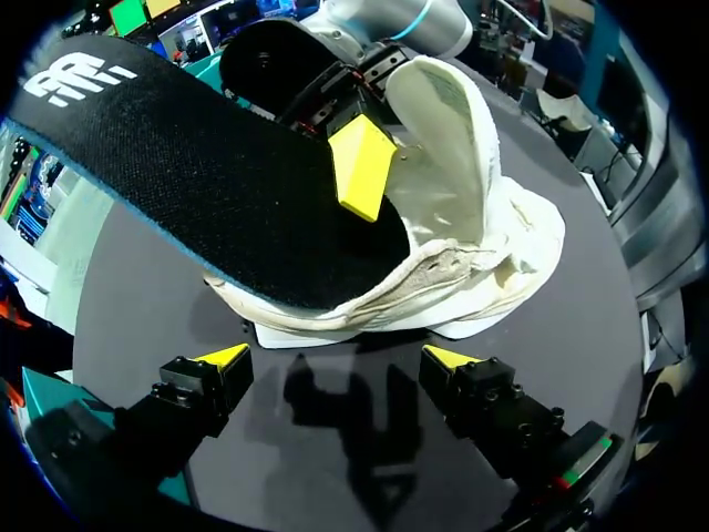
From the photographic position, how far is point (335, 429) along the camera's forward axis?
0.474 feet

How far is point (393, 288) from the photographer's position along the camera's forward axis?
0.313 feet

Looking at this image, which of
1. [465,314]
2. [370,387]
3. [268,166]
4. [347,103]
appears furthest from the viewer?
[370,387]

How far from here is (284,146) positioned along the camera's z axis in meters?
0.076

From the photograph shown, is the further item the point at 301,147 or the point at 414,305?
the point at 414,305

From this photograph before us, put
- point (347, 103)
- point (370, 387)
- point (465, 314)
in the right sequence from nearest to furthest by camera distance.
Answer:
point (347, 103)
point (465, 314)
point (370, 387)

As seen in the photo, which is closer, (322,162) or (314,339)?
(322,162)

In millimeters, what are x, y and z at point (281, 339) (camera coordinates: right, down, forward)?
(-48, 55, 164)

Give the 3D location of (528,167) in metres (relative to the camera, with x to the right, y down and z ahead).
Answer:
(0.263, -0.141, 0.240)

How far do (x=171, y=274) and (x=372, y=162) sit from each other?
0.257 meters

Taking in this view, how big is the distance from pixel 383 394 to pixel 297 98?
0.214m

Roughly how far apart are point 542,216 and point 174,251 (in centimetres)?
38.1

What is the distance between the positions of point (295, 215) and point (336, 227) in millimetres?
19

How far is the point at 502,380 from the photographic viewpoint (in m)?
0.064

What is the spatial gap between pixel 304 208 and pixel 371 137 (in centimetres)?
4.2

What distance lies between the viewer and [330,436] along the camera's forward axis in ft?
0.466

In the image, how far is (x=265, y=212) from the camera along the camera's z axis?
0.221ft

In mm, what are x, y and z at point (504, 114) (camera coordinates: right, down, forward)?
(307, -294, 307)

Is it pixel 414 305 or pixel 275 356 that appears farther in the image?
pixel 275 356

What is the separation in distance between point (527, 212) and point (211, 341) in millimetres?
284

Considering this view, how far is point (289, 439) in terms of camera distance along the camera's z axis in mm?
142

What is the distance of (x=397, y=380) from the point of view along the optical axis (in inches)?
6.19

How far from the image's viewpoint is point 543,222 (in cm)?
13.3
